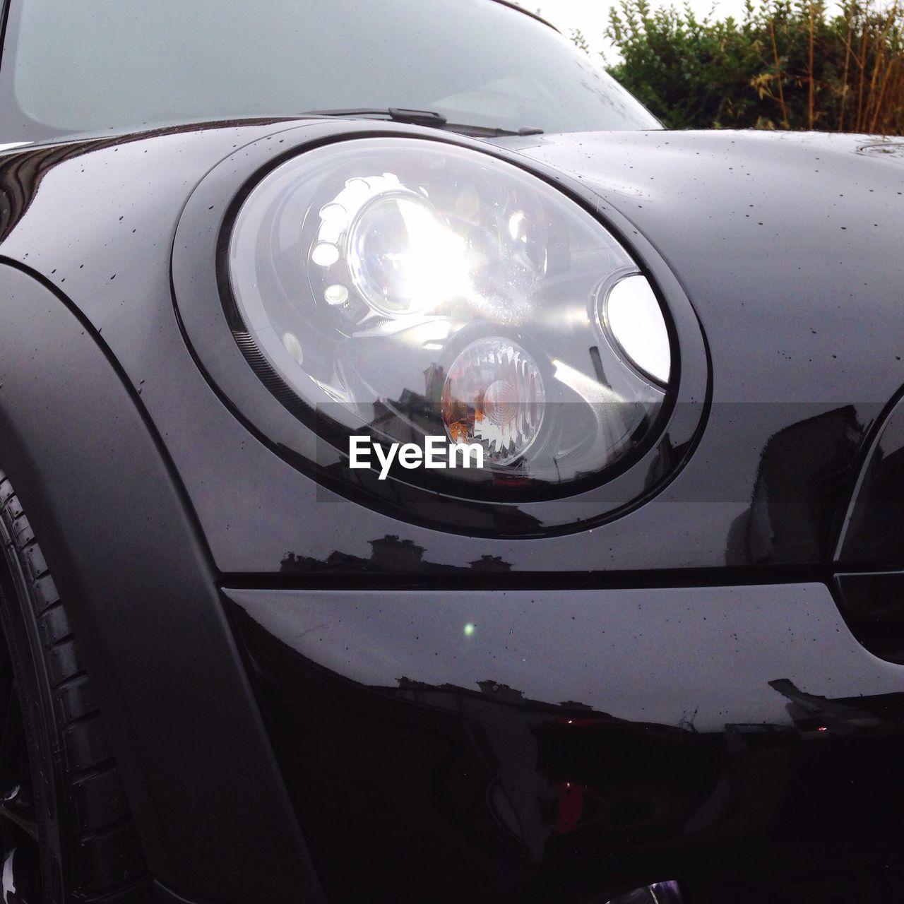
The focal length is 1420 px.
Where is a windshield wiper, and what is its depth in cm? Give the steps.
Pixel: (423, 119)
Edge pixels: (300, 114), (541, 134)
Span in pixels = sqrt((541 - 300)^2 + (134 - 114)^2) = 242 px
Actual span: about 25.7 cm
Distance from the camera = focal length * actual span / span in pixels = 1420 * 25.7 / 242 = 150.8 cm
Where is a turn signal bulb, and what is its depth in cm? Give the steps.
Pixel: (494, 399)
Edge pixels: (487, 339), (502, 464)
Span in pixels = sqrt((502 - 487)^2 + (464 - 339)^2) = 126 px
Actual span: about 8.0 cm
Distance from the camera = focal length * actual span / span in pixels = 1420 * 8.0 / 126 = 90.2 cm
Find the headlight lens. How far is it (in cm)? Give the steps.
Pixel: (449, 311)
Edge pixels: (236, 217), (662, 405)
Span in pixels = sqrt((662 - 236)^2 + (405 - 217)^2) = 466 px
Actual span: about 30.3 cm
Distance from the camera = focal length * actual span / span in pixels = 1420 * 30.3 / 466 = 92.3 cm
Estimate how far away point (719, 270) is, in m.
0.981
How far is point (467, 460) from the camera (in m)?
0.886
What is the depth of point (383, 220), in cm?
94.9
